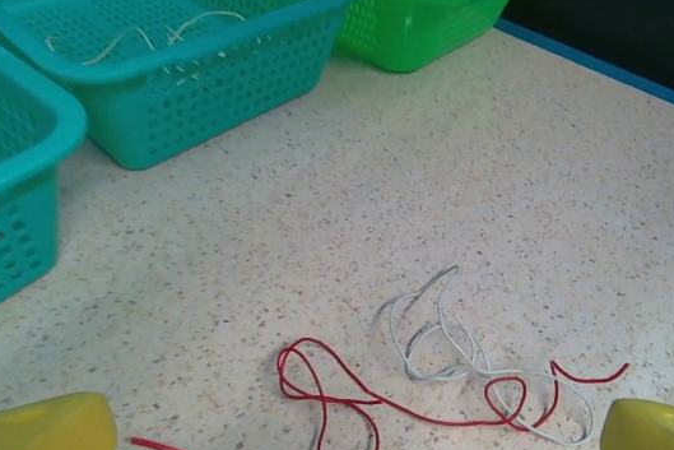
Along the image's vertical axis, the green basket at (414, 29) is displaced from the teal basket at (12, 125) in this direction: up.
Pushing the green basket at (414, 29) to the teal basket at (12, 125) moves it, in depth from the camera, closer
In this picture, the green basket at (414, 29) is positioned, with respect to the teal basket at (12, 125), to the right.
